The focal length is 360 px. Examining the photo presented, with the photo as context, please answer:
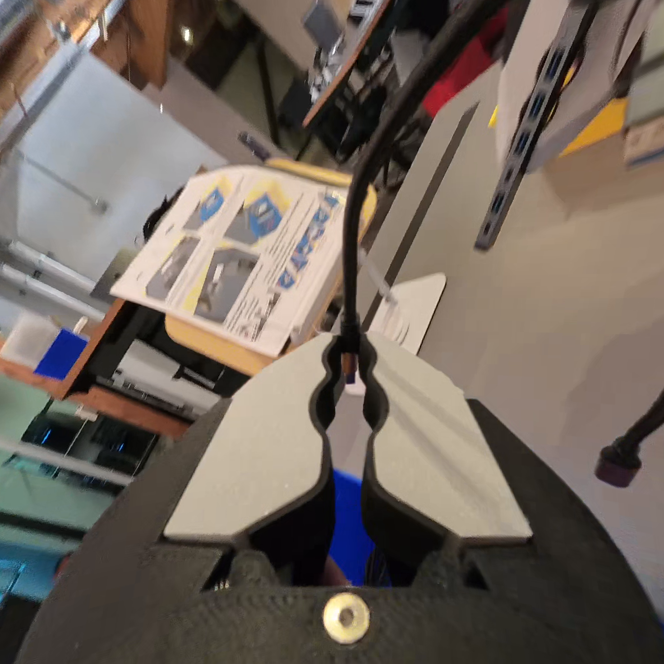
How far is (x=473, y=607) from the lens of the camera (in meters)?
0.046

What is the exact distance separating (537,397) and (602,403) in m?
0.059

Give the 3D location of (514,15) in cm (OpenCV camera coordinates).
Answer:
(11.1, -18.8, 23.2)

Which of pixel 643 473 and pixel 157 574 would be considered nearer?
pixel 157 574

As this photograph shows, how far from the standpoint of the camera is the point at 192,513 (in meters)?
0.065

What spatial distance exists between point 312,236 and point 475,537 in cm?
53.8

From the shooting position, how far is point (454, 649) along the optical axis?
4.2 centimetres

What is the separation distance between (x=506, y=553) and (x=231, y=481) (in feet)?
0.170

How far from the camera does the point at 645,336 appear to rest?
0.299 metres

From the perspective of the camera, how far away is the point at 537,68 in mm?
227

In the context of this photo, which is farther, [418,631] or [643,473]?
[643,473]

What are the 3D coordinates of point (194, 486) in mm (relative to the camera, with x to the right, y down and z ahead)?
(-27, 31, 70)

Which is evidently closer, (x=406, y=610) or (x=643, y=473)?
(x=406, y=610)

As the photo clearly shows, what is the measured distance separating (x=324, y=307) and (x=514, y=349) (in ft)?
0.833

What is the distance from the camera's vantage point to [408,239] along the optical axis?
0.779 m

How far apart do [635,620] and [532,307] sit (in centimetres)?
42.2

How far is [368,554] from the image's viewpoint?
0.398m

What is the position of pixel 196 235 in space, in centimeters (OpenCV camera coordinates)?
(-22.3, -15.6, 63.5)

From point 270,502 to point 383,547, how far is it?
0.083 feet

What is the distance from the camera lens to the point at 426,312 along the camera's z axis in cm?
58.1

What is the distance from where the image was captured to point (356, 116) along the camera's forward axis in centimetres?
265.0
